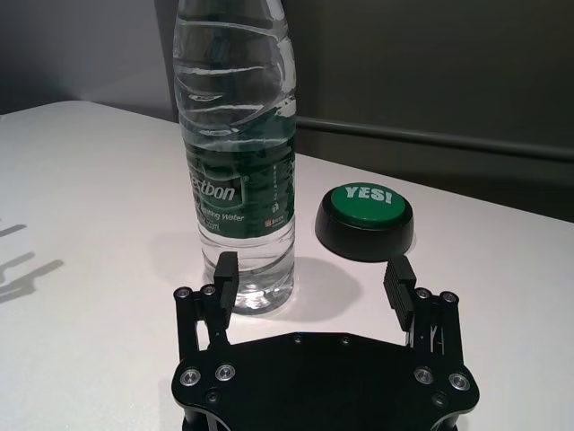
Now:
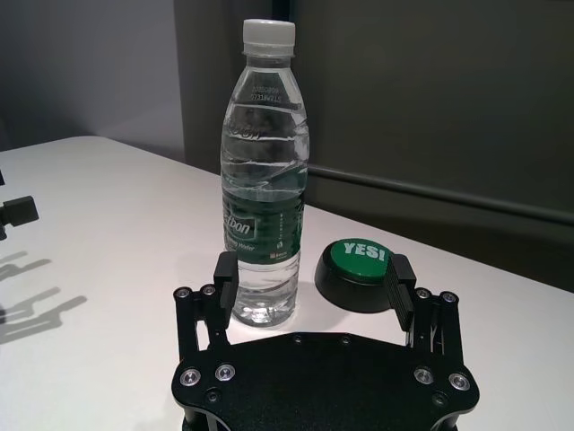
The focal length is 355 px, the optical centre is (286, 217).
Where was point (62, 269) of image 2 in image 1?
[37, 235]
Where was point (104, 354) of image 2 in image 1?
[78, 318]
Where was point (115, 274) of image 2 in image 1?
[92, 237]
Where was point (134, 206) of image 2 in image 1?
[115, 168]
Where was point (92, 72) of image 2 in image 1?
[67, 29]
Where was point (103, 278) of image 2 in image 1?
[80, 242]
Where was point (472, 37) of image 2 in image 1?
out of view
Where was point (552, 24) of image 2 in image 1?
out of view
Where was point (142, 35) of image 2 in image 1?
out of view
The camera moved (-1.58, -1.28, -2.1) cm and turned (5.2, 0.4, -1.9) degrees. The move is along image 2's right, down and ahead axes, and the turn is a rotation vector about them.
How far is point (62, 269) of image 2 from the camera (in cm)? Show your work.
Match in image 1: (37, 235)
Lens distortion: small
Corrected for the turn = (37, 235) rotated by (-5.2, -0.4, 1.9) degrees = (30, 259)
Parallax in x = 30 - 62 = -32 px
Pixels from centre = 30 - 286 = -256 px
Depth = (focal length * move right - pixels from centre * move ahead) / parallax = (355 * (-1.58) - (-256) * (-2.1)) / (-32) = (-560.9 - 537.6) / (-32) = -1098.5 / (-32) = 34.3 cm
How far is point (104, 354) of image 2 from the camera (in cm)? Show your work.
Match in image 1: (78, 318)
Lens distortion: small
Corrected for the turn = (78, 318) rotated by (-5.2, -0.4, 1.9) degrees = (64, 347)
Parallax in x = 64 - 104 = -40 px
Pixels from centre = 64 - 286 = -222 px
Depth = (focal length * move right - pixels from centre * move ahead) / parallax = (355 * (-1.58) - (-222) * (-2.1)) / (-40) = (-560.9 - 466.2) / (-40) = -1027.1 / (-40) = 25.7 cm
